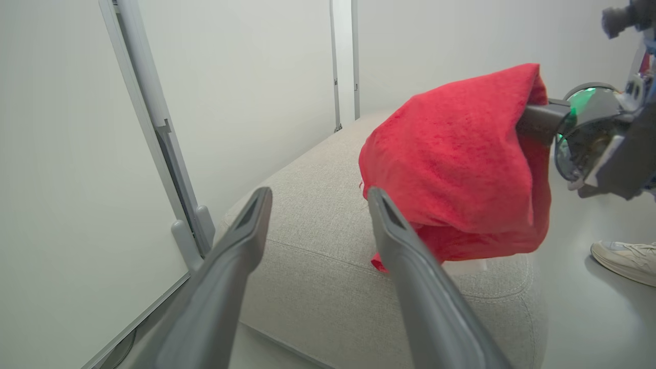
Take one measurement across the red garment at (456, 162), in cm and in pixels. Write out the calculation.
Actual size ≈ 13.4 cm
Edge pixels: (448, 84), (467, 258)
Size in the image = √((467 - 448)² + (258 - 84)²) = 175 px
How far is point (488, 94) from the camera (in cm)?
16.1
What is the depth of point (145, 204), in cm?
58.9
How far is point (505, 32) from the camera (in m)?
0.986
